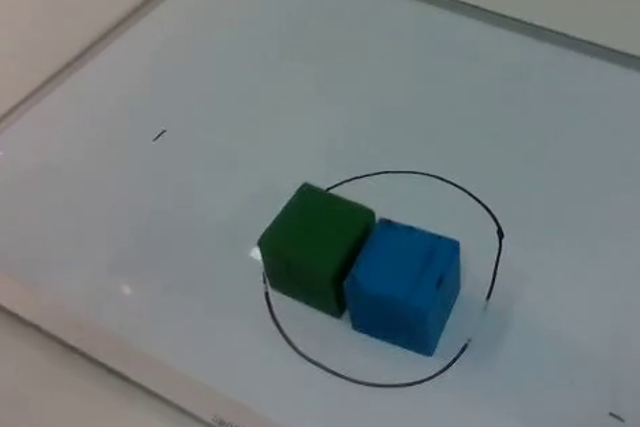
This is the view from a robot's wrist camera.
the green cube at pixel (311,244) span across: 5.4 cm.
